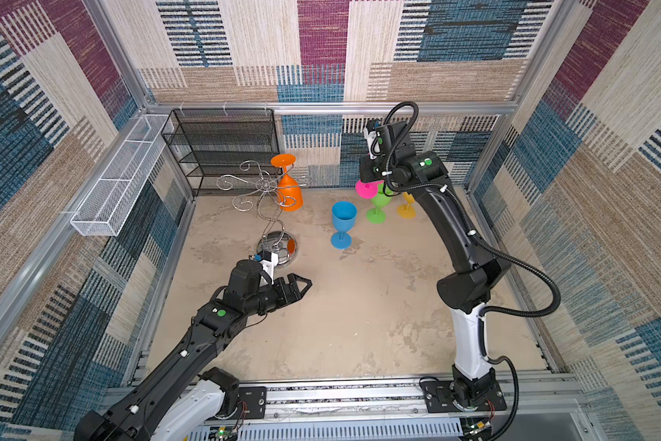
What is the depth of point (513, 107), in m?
0.971
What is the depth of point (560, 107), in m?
0.814
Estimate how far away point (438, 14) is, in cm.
78.6
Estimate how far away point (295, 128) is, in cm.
106.2
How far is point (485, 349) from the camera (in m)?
0.622
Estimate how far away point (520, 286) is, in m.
0.994
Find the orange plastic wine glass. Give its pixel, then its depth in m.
(290, 195), 0.936 m
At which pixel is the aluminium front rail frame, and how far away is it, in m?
(384, 411), 0.737 m
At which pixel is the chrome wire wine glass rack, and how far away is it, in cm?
(267, 188), 79.7 cm
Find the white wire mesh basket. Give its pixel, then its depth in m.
(107, 208), 0.718 m
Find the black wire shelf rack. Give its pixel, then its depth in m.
(218, 151), 1.122 m
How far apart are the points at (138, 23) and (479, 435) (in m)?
1.363
